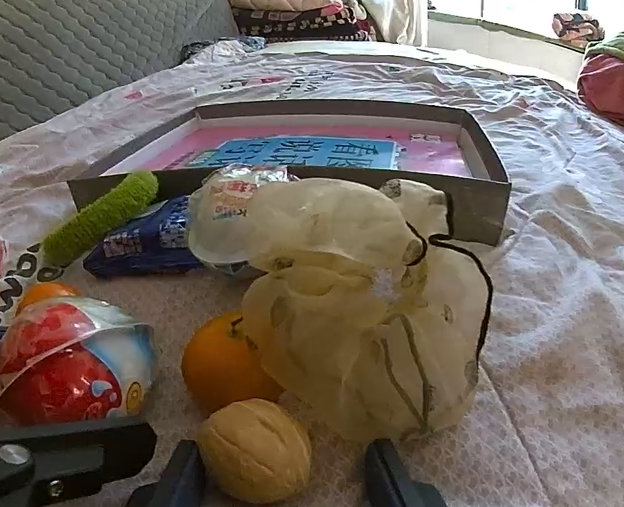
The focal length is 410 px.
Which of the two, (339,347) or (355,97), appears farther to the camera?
(355,97)

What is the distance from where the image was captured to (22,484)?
0.05 m

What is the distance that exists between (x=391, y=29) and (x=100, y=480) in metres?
2.79

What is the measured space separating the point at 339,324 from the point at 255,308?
28 millimetres

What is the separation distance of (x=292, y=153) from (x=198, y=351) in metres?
0.25

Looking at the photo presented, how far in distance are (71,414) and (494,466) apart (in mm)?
131

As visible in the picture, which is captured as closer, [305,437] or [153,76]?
[305,437]

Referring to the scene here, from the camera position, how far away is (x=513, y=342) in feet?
0.49

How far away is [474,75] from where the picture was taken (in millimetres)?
796

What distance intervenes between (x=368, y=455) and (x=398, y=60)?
3.060 feet

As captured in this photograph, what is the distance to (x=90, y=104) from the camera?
71.9 cm

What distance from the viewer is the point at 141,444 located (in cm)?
9.3

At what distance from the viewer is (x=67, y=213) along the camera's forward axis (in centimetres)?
29.0

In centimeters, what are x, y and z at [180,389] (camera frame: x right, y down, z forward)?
(-4.9, 4.9, 13.9)

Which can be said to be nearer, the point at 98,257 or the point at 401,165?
the point at 98,257

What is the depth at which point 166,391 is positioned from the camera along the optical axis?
0.14 m

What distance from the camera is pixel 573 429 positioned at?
0.11m

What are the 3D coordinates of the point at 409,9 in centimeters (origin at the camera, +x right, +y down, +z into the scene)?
(64.5, -165.4, 226.6)

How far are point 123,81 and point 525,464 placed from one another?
127.7cm

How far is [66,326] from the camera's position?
0.10m

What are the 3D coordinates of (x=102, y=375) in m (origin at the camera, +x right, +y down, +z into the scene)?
(-0.062, 0.033, 0.103)

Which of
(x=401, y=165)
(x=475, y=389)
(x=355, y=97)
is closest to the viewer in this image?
(x=475, y=389)

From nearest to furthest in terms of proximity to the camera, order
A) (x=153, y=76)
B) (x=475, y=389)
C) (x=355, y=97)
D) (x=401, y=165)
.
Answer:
1. (x=475, y=389)
2. (x=401, y=165)
3. (x=355, y=97)
4. (x=153, y=76)
